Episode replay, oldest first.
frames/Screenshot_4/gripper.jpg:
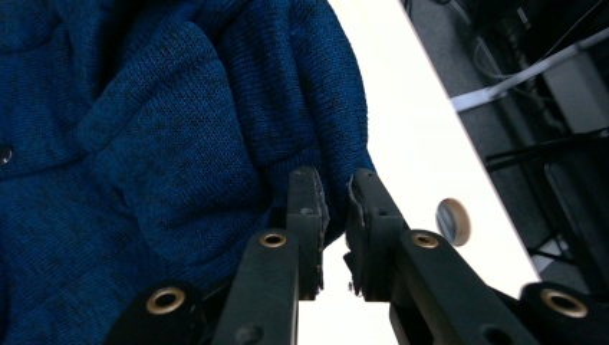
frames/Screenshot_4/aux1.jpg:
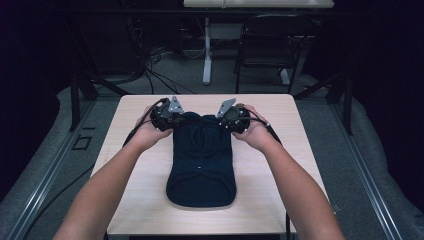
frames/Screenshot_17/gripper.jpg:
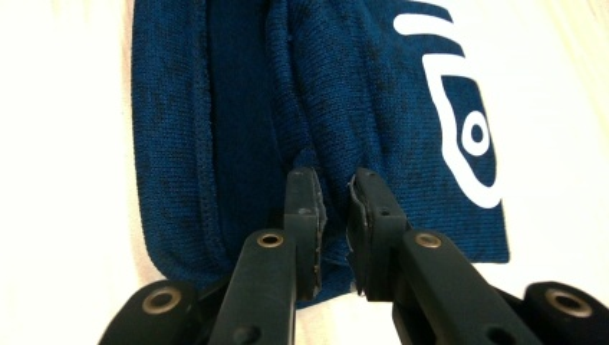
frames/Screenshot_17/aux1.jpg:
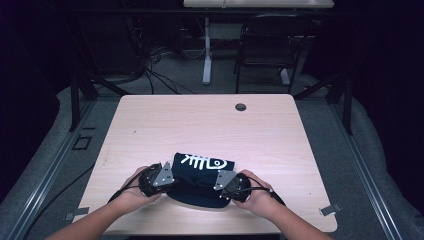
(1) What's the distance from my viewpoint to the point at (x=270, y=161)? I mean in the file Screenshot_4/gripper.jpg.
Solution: about 0.132 meters
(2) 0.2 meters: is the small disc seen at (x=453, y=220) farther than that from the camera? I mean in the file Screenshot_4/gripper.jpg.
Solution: yep
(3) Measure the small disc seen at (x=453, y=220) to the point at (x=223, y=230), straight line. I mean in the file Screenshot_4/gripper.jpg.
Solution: about 0.275 meters
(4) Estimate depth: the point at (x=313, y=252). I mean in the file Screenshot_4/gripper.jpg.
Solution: about 0.079 meters
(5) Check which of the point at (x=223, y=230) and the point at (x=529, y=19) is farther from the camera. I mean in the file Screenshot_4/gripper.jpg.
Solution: the point at (x=529, y=19)
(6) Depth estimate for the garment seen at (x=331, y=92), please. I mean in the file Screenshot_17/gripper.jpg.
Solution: about 0.122 meters
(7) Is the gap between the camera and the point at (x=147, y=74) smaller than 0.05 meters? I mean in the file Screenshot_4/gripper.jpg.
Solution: nope
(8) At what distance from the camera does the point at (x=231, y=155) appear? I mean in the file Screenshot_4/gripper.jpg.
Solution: about 0.122 meters
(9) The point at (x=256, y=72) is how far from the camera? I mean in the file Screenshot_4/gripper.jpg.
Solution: about 0.131 meters
